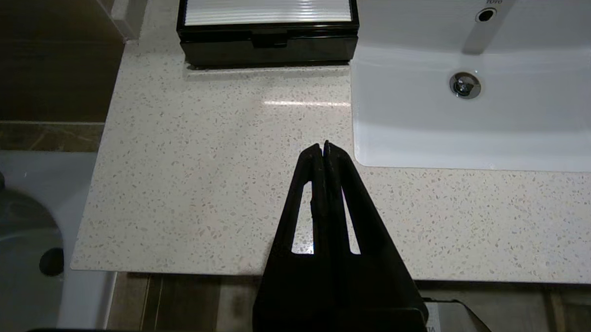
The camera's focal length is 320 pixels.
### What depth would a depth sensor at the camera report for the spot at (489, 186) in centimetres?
37.6 cm.

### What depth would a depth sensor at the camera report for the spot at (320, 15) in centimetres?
38.2 cm.

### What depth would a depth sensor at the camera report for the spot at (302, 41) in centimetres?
38.9 cm.

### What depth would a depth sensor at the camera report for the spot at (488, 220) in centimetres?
36.2 cm.

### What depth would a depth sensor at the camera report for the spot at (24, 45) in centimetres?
45.6 cm.

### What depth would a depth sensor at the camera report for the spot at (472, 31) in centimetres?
56.5 cm.

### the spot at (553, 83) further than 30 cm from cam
Yes.

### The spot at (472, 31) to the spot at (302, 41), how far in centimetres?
36.2 cm.

